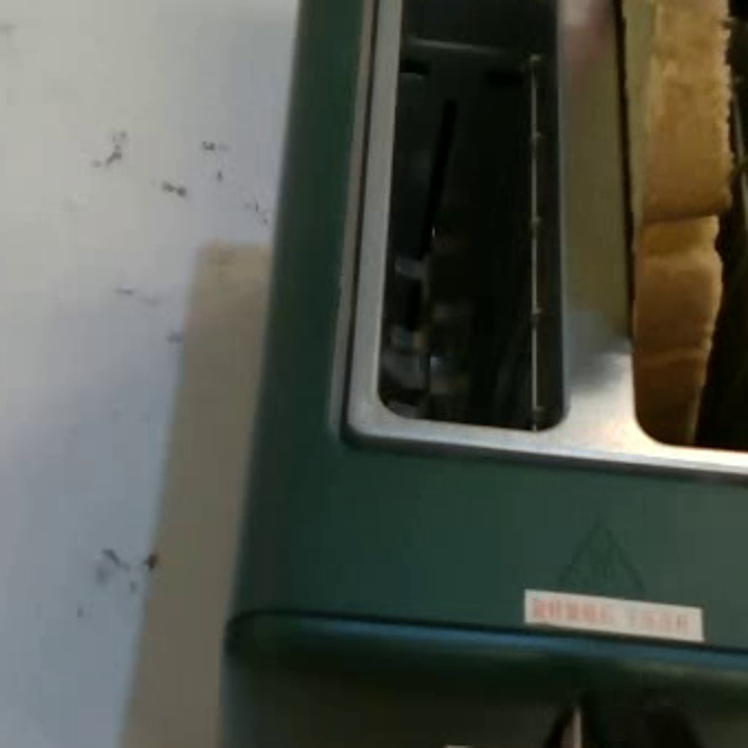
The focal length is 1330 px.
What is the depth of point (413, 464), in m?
0.232
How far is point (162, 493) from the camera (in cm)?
39.9
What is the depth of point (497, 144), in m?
0.329
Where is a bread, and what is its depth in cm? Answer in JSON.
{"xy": [676, 38], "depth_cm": 21.5}
